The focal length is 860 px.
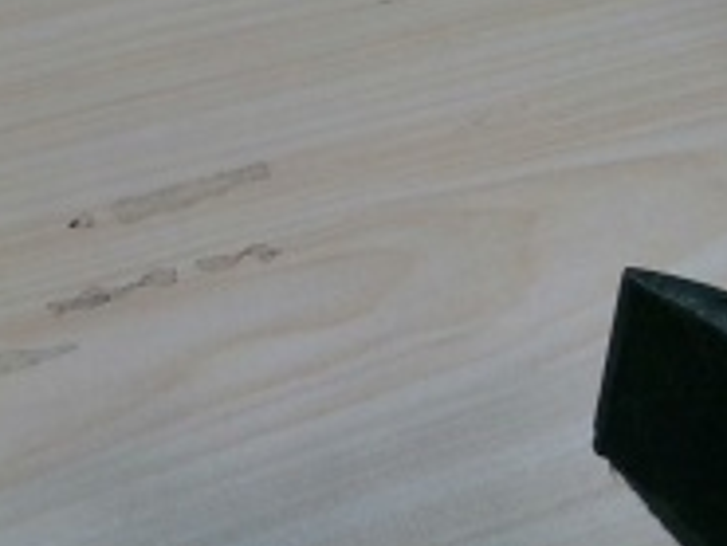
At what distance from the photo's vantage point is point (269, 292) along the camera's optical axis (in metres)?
0.191

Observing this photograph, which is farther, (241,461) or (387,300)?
(387,300)

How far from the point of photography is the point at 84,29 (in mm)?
254

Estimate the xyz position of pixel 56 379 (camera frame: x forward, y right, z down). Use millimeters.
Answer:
(174, -65, 23)

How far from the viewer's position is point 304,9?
26.0cm

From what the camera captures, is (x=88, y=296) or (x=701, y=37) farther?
(x=701, y=37)

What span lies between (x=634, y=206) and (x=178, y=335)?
10.9 cm

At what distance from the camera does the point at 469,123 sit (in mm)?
229

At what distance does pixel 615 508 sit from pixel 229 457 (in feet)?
0.229

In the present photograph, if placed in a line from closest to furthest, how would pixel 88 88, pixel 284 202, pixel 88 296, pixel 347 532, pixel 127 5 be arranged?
1. pixel 347 532
2. pixel 88 296
3. pixel 284 202
4. pixel 88 88
5. pixel 127 5

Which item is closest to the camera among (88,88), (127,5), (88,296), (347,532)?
(347,532)

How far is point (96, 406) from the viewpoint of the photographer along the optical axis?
0.558 ft

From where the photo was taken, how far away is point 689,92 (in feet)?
0.782

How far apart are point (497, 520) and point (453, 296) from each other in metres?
0.051

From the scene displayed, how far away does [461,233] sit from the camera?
0.204m

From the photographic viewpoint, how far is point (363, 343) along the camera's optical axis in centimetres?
18.4

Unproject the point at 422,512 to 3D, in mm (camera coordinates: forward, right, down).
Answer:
(161, 10, 44)

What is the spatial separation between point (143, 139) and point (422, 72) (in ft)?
0.259

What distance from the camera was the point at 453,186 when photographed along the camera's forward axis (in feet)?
0.702

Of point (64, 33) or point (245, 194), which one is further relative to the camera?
point (64, 33)

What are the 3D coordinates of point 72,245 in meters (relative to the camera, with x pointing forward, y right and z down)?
(0.197, -0.070, -0.007)

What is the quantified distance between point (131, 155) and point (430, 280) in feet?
0.279

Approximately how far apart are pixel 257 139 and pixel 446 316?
72mm
